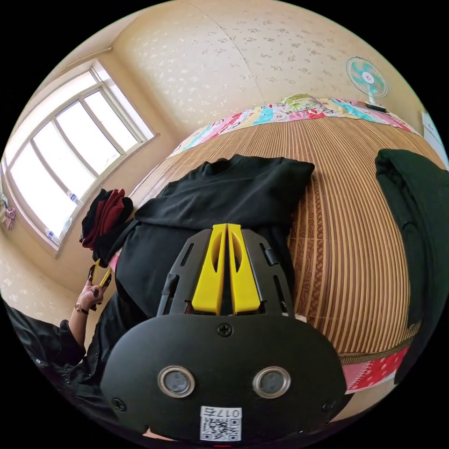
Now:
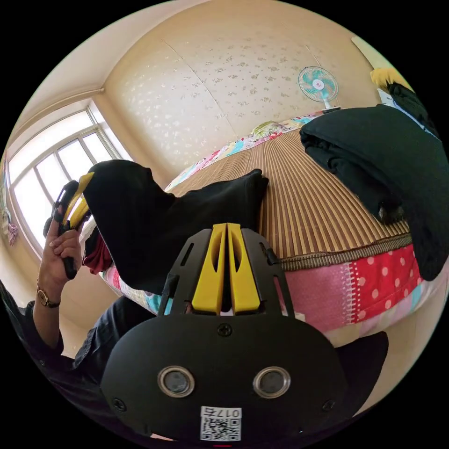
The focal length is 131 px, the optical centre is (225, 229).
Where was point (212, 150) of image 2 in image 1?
[232, 111]
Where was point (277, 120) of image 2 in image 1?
[314, 95]
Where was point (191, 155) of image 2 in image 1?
[208, 114]
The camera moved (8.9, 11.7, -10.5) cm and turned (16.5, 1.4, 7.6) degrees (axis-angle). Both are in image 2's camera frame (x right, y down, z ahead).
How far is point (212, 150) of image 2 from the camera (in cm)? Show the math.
In image 1: (232, 111)
Lens distortion: too large to triangulate
Depth ≈ 192.3 cm
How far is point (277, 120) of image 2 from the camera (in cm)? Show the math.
In image 1: (314, 95)
Lens distortion: too large to triangulate
Depth ≈ 137.1 cm
